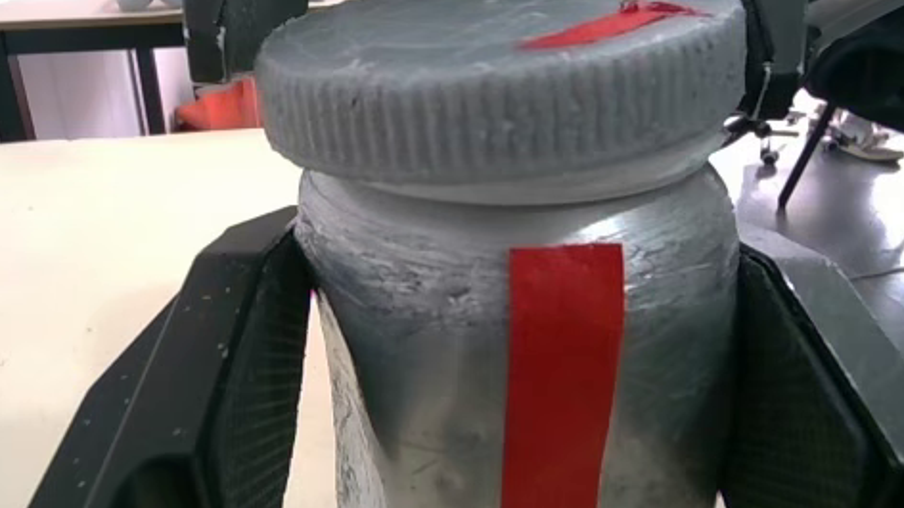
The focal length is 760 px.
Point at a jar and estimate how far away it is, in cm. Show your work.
Position in the image: (516, 491)
Edge pixels: (322, 306), (734, 306)
Size in the image = 734 - 322 = 412 px
Actual size ~ 4.3 cm
Distance = focal length * actual size / size in the image = 760 * 4.3 / 412 = 7.9 cm
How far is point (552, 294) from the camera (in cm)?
6.7
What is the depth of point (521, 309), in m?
0.068
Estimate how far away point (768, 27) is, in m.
0.087
